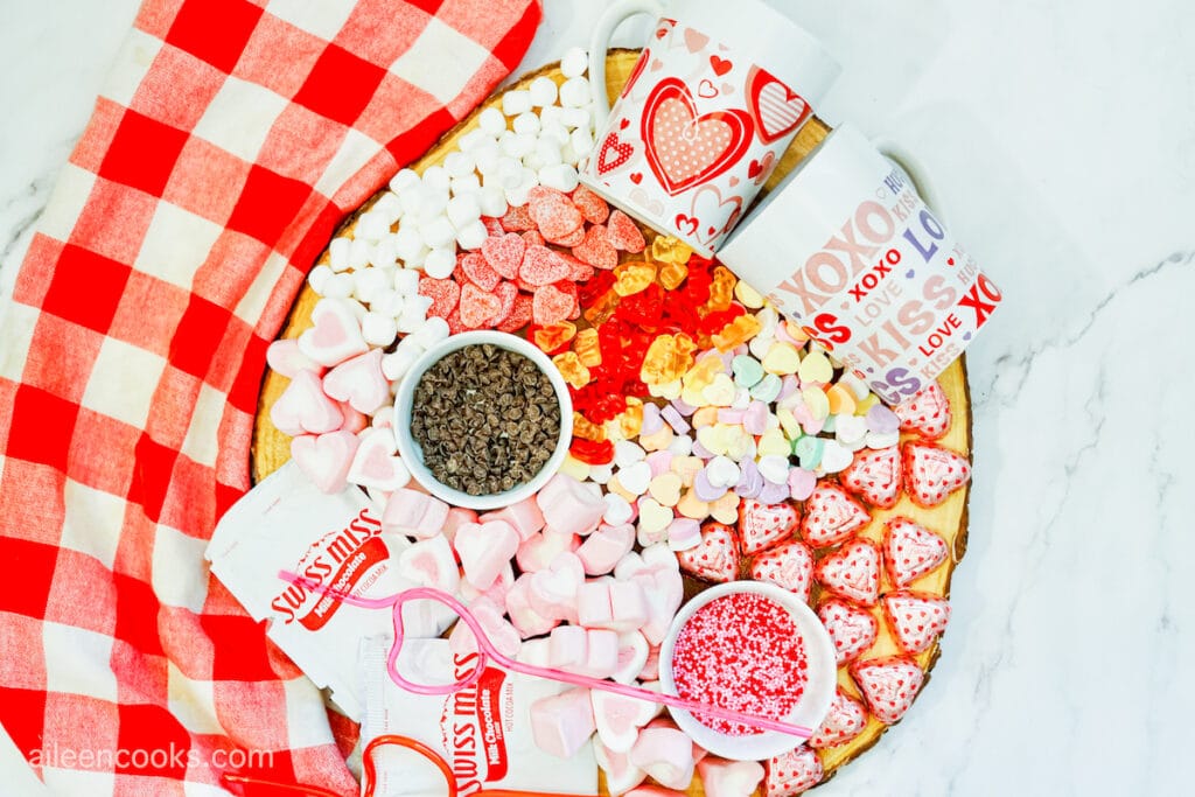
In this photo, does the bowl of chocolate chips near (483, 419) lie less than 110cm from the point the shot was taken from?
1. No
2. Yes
2.
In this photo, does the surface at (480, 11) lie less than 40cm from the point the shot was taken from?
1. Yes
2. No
2.
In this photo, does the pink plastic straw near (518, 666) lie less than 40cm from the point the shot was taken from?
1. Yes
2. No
2.
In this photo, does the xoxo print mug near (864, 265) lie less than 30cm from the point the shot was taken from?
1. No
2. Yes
1.
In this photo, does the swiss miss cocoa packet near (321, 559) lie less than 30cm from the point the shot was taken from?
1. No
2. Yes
1.
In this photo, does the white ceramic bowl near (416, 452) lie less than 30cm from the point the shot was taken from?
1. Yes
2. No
2.
